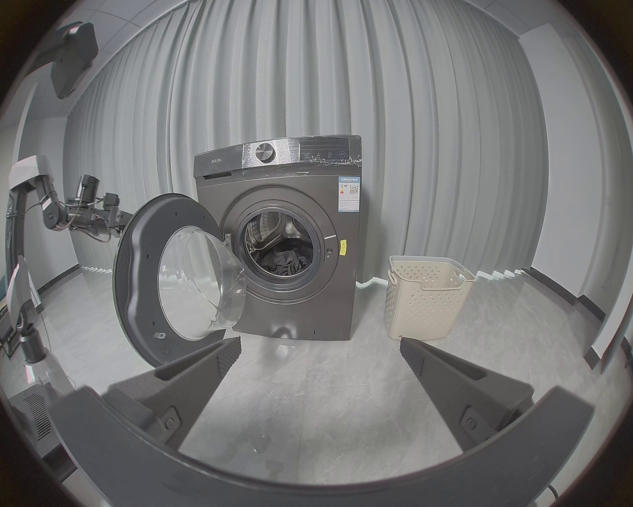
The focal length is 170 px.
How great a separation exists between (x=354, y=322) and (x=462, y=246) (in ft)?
3.466

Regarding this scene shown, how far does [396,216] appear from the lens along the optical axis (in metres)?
1.082

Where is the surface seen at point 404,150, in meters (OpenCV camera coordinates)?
(0.552, -0.647, 0.907)

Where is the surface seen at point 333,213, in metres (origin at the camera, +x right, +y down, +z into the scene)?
(0.053, -0.128, 0.543)

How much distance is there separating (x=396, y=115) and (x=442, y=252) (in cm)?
100.8

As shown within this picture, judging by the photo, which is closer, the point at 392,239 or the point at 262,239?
the point at 262,239

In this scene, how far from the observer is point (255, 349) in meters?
0.724

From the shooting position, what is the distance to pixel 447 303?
62.7 centimetres

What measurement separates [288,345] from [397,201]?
1.070m

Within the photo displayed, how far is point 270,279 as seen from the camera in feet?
2.287

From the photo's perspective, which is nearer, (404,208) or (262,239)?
(262,239)

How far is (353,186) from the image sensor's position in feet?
1.664

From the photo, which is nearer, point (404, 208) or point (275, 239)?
point (275, 239)

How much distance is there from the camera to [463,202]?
981 mm

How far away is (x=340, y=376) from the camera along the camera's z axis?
59.7 centimetres

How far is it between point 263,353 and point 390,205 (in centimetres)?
113.4

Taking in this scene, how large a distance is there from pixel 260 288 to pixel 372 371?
22.96 inches

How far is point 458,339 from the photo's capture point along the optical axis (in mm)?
673

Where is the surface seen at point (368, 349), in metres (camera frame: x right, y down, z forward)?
(0.240, 0.449, 0.716)

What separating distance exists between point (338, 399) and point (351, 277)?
465mm

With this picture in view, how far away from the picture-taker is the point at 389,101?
0.789 metres
